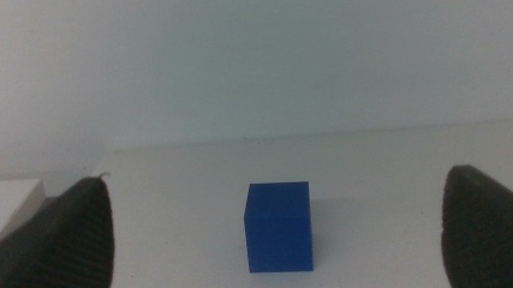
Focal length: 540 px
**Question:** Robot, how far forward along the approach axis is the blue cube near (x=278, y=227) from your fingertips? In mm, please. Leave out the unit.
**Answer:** 243

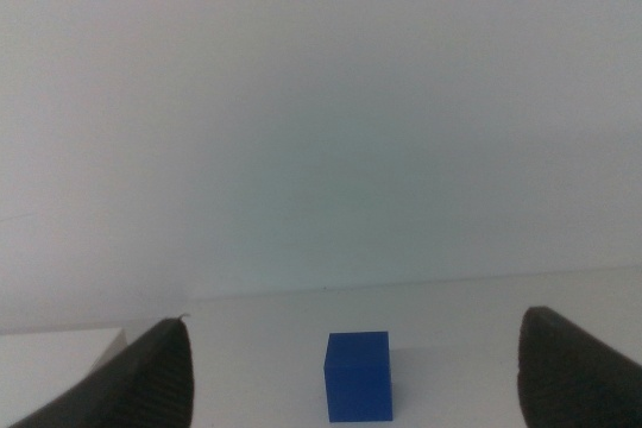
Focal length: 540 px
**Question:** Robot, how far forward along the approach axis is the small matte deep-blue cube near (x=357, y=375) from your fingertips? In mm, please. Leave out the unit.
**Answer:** 241

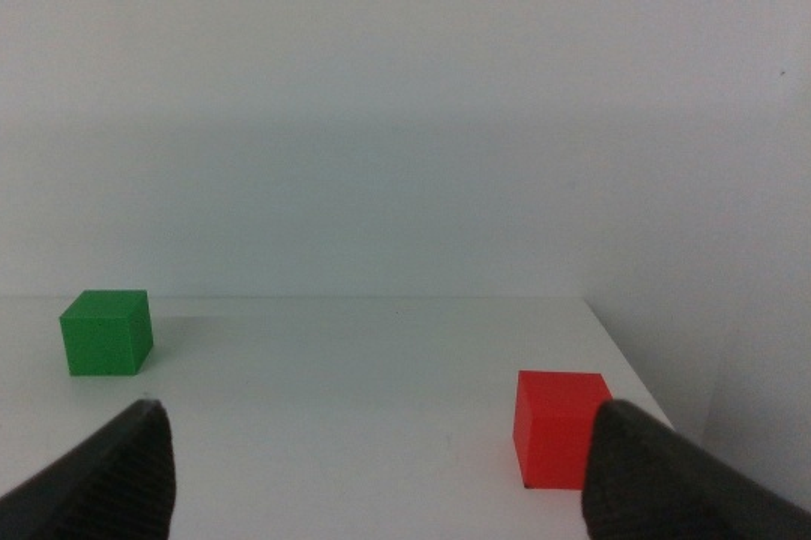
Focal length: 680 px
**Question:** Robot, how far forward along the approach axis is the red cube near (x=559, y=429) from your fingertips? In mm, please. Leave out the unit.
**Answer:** 230

